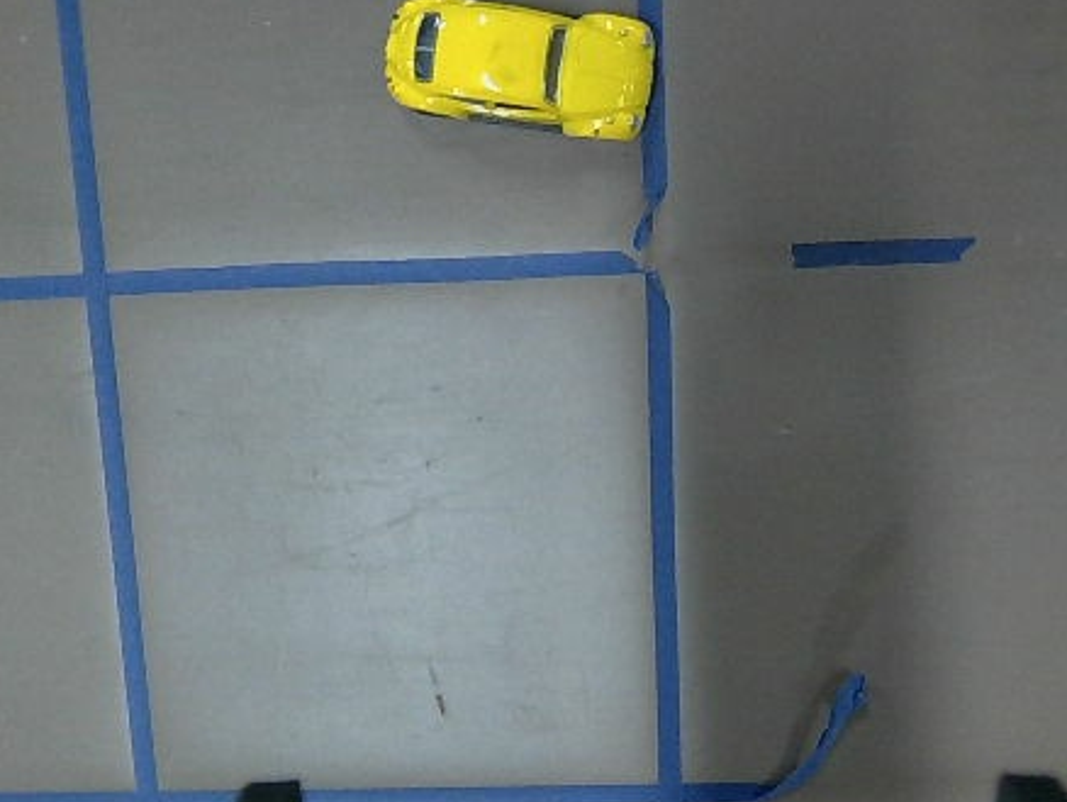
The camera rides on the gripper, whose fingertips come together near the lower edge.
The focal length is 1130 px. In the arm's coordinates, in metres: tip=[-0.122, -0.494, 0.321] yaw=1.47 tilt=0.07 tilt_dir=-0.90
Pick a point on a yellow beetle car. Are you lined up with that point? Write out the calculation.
Yellow beetle car: pixel (468, 59)
Going straight down, the gripper lands at: (638, 395)
Gap right in the picture ≈ -0.065 m
Gap up in the picture ≈ 0.138 m
Picture right, in the arm's axes = (cos(yaw), sin(yaw)) = (cos(1.47), sin(1.47)) = (0.101, 0.995)
Picture up, in the arm's axes = (-sin(yaw), cos(yaw)) = (-0.995, 0.101)
Move = gap right × picture right + gap up × picture up = -0.065 × (0.101, 0.995) + 0.138 × (-0.995, 0.101) = (-0.144, -0.051) m
Target = tip + move = (-0.122, -0.494) + (-0.144, -0.051) = (-0.266, -0.545) m
Distance to move = √((-0.144)² + (-0.051)²) = 0.153 m
Lined up (within 0.02 m)? 0.153 ≥ 0.02, so no
